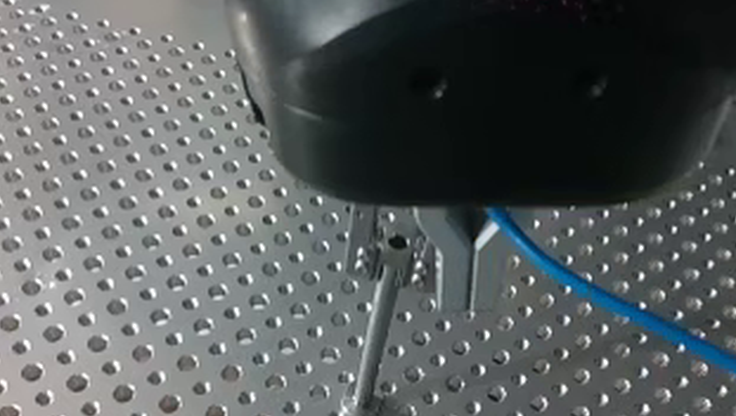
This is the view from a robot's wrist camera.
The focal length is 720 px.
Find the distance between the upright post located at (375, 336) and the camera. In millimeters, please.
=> 269 mm
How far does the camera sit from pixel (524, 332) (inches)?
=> 13.9 in
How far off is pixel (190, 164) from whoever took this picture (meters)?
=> 0.402 m
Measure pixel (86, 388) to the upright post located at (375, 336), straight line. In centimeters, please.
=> 13.4 cm
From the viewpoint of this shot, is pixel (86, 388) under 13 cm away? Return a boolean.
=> False
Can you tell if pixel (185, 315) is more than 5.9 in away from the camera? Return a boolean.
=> True
